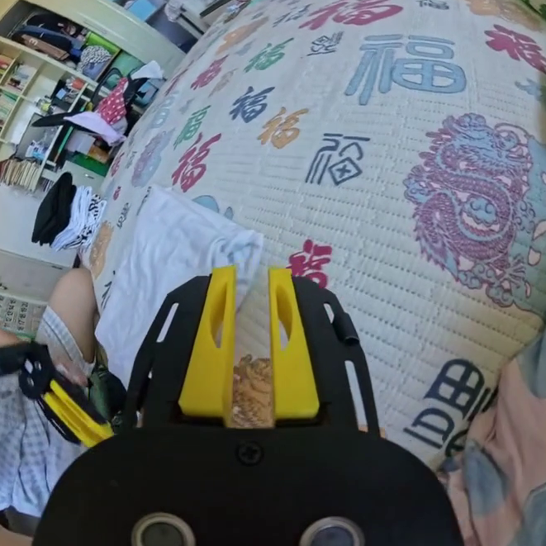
Please compute the straight-line distance between the spot at pixel x=327, y=231 and the spot at pixel x=403, y=277. Measure in cm. No need to be exact. Answer: Approx. 7 cm.
How far is the spot at pixel x=218, y=192 away from the spot at pixel x=334, y=248? Measure in cm. No need to be exact. Answer: Approx. 17 cm.
How far off is the spot at pixel x=218, y=192 from whoever took this picture? Measure in cm. No need to be exact. Answer: Approx. 27 cm.
Pick the farther one: the spot at pixel x=327, y=231 or the spot at pixel x=403, y=277. Answer: The spot at pixel x=327, y=231.
Under 37 cm from the camera, the spot at pixel x=353, y=142? Answer: Yes.
Looking at this photo, what's the depth of the spot at pixel x=334, y=248? Measure in cm. No need to be exact. Answer: Approx. 18 cm.
